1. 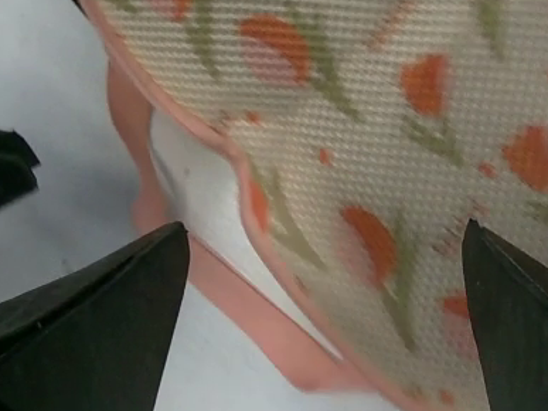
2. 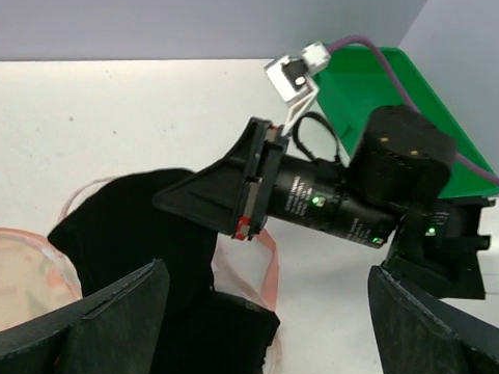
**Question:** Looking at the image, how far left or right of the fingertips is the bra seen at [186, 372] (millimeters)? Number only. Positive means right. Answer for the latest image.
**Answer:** -91

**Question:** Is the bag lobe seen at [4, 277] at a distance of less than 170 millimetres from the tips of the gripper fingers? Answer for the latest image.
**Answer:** nope

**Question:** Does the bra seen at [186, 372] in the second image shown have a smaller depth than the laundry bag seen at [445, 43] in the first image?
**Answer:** nope

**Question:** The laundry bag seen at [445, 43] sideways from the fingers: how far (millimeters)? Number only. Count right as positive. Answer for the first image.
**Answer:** +38

